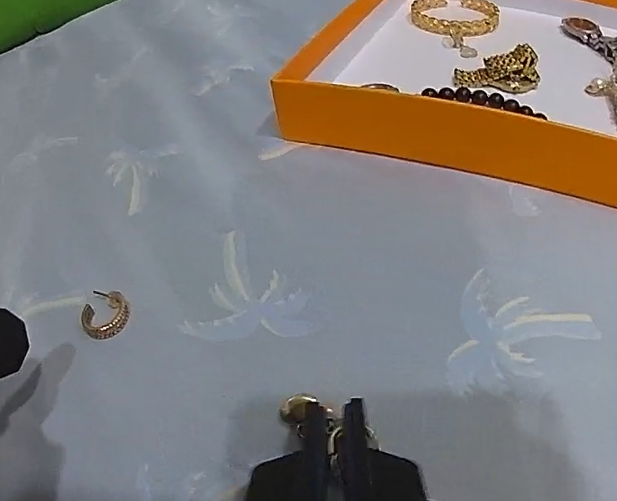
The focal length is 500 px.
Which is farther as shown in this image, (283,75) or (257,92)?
(257,92)

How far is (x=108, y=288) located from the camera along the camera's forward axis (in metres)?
0.174

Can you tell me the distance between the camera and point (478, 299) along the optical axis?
0.150 metres

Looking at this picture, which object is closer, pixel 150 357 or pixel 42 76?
pixel 150 357

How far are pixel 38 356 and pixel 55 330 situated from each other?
1.2 cm

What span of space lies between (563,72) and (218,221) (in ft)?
0.664

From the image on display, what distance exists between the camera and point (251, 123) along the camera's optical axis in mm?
237

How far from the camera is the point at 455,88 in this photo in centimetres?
24.0

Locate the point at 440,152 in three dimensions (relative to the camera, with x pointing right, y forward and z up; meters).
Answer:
(0.051, 0.192, 0.039)

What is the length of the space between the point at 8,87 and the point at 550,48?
39.5 cm

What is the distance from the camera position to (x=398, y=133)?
0.638 feet

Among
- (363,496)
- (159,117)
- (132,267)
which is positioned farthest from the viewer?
(159,117)

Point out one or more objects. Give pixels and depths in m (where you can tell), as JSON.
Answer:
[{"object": "orange tray", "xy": [496, 150], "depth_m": 0.179}, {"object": "gold bracelet", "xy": [450, 14]}]

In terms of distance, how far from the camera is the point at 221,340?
15.2 cm

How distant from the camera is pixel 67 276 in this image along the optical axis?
0.182 metres

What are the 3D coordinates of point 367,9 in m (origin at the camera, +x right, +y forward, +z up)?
(0.033, 0.276, 0.144)

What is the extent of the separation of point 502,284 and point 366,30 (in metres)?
0.191

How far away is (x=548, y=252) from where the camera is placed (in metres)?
0.159
